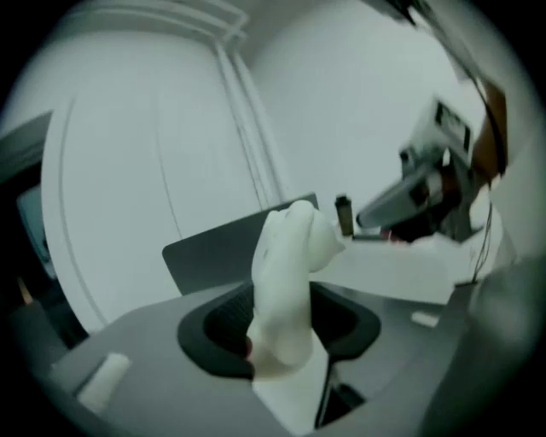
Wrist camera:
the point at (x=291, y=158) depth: 95.2 cm
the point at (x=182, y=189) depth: 48.4 cm
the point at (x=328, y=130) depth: 73.8 cm
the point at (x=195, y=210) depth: 52.2 cm
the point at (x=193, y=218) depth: 51.0 cm
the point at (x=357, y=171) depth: 70.3 cm
